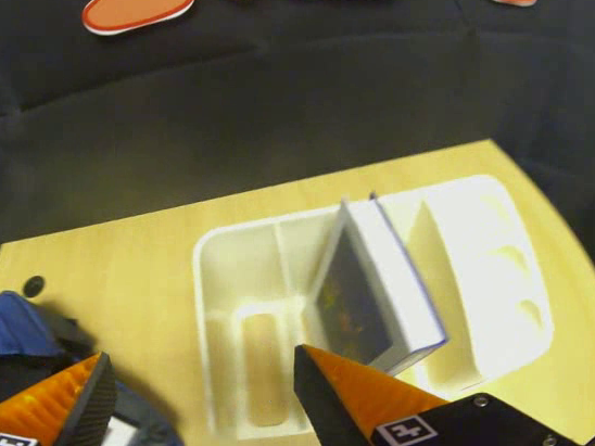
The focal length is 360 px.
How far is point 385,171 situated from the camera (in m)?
0.62

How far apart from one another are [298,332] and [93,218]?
423mm

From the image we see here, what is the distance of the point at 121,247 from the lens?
543 millimetres

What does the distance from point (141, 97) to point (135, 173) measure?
0.16m

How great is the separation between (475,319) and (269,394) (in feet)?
0.84

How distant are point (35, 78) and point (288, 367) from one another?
50.2 cm

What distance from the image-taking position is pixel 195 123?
0.42 m

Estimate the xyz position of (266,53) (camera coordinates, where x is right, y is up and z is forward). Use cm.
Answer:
(-2.3, 21.6, 35.5)

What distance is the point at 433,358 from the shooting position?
0.38 meters

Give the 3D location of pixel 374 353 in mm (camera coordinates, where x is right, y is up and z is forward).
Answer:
(66, -112, 252)

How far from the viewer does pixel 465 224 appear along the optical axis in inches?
13.16

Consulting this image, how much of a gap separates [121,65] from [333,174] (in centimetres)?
41.5

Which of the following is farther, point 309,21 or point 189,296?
point 189,296

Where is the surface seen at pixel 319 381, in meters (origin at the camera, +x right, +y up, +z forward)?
(0.013, -0.071, 0.128)

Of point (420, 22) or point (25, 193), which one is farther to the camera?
point (25, 193)

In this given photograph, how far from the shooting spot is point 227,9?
0.29m

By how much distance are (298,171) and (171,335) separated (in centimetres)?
35.2

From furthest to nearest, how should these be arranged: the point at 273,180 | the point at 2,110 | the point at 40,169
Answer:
the point at 273,180
the point at 40,169
the point at 2,110

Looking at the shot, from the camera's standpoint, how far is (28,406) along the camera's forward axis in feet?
0.25

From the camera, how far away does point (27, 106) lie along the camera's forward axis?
31.3 centimetres

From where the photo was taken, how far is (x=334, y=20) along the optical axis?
13.11 inches

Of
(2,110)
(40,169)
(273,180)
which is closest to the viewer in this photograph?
(2,110)

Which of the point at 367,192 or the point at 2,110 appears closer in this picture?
the point at 2,110
